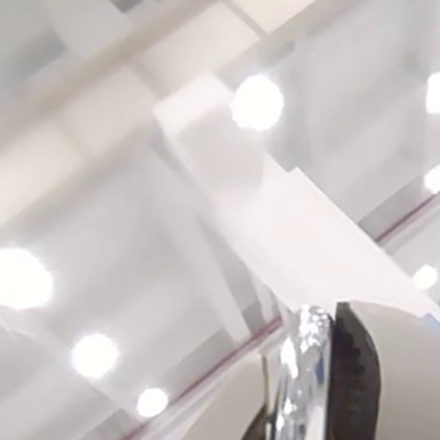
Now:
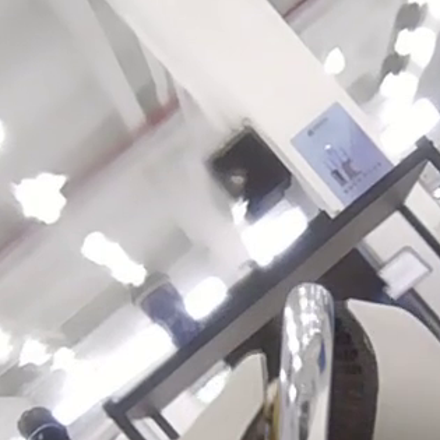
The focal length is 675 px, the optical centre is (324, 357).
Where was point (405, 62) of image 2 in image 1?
out of view
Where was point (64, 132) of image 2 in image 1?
[177, 348]
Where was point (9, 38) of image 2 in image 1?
[135, 268]
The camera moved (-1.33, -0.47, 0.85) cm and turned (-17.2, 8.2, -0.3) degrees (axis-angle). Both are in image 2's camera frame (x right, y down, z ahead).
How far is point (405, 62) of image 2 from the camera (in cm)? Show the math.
Match in image 1: out of view, so can't triangulate
Depth by eye: about 644.6 cm
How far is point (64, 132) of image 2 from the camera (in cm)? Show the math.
Match in image 1: (177, 348)
Lens distortion: small
Corrected for the turn = (177, 348) rotated by (17.2, -8.2, 0.3) degrees = (61, 131)
Disparity in x = 61 - 64 = -3 px, too small to triangulate
Depth by eye: about 494.2 cm
